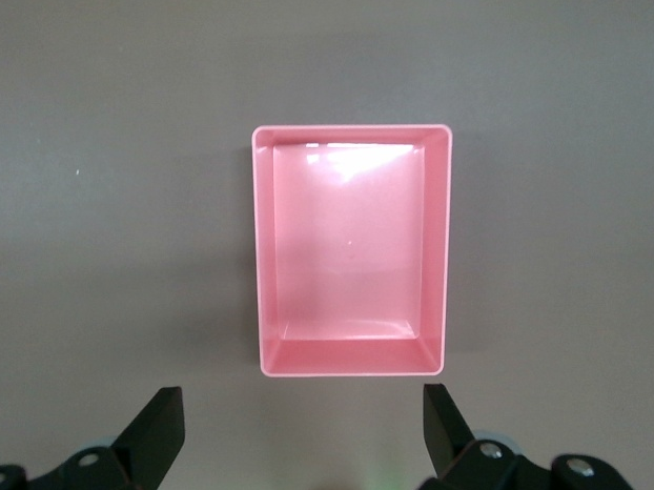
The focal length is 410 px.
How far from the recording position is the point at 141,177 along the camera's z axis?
1.951 feet

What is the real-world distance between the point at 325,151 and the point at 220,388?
1.326ft

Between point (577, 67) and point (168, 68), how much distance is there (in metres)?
0.573

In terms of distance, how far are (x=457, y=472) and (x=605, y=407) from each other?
715 mm

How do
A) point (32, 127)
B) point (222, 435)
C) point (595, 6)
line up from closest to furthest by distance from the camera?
point (595, 6) < point (32, 127) < point (222, 435)

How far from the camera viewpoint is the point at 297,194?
0.597 metres

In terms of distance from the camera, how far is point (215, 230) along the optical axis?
606 millimetres

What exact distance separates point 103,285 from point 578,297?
0.728 m

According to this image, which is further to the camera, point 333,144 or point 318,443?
point 318,443

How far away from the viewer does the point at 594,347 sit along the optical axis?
2.058 feet

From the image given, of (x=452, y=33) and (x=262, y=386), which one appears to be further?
(x=262, y=386)

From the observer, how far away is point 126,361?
2.109ft

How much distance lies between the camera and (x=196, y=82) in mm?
571

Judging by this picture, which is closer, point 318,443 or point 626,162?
point 626,162

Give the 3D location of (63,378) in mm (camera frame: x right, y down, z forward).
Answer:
(-421, 213, 649)

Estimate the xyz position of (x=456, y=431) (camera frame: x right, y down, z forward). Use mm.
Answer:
(37, 54, 116)

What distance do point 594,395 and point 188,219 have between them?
692mm

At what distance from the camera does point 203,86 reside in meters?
0.572

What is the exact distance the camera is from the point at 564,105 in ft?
1.863

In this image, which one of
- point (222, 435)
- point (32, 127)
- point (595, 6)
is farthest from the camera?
point (222, 435)

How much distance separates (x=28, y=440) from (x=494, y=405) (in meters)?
0.761

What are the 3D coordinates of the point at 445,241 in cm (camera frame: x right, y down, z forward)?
(14.8, -0.5, 50.8)

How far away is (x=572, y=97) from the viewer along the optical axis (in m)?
0.566
